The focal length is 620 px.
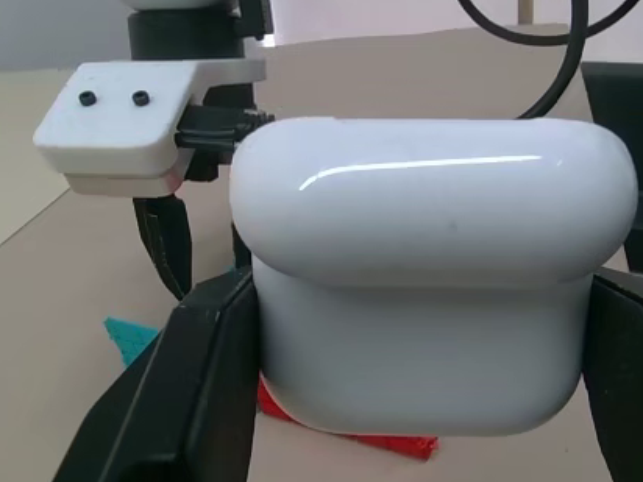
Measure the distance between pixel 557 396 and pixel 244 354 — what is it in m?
0.046

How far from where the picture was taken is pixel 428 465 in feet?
0.677

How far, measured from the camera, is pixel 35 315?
0.331m

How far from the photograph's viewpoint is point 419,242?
0.074m

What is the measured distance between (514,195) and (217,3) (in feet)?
0.699

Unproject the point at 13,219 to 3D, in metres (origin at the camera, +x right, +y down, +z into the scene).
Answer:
(-0.216, -0.015, 0.441)

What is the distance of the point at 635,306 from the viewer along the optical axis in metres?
0.077

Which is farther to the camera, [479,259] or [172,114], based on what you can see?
[172,114]

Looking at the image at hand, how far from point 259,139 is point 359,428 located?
4.6cm

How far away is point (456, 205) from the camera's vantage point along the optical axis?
72mm

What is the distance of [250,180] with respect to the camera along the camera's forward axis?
0.076 meters

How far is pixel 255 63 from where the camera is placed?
267 mm

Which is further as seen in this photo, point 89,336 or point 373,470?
point 89,336

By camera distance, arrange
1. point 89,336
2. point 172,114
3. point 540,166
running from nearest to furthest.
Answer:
point 540,166 → point 172,114 → point 89,336

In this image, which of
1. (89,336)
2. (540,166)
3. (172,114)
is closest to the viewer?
(540,166)

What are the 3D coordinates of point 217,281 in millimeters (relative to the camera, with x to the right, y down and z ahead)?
(-15, 6, 91)

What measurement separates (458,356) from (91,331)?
260mm

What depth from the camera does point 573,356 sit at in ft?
0.285

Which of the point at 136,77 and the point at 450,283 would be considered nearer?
the point at 450,283

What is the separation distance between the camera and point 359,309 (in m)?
0.086

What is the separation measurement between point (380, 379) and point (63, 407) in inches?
8.54

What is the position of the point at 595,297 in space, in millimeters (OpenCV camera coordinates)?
(40, 8, 87)

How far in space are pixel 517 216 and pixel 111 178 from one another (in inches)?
6.66
